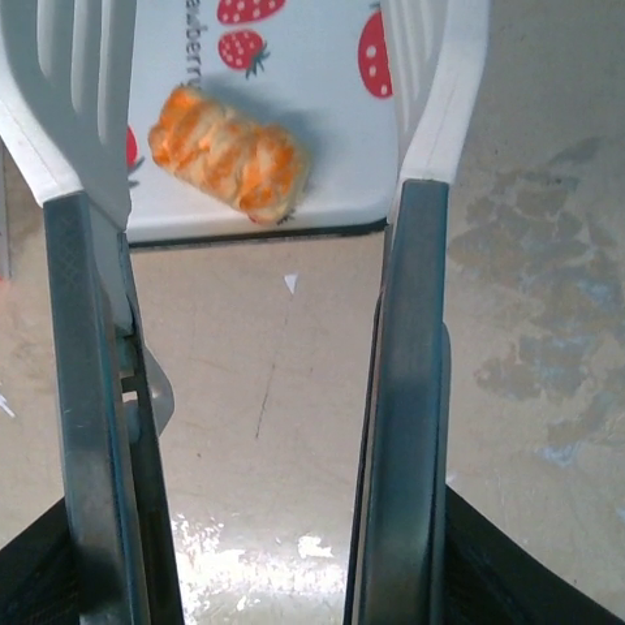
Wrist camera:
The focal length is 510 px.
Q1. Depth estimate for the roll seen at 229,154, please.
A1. 32.3 centimeters.

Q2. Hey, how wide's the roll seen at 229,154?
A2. 5.6 centimeters.

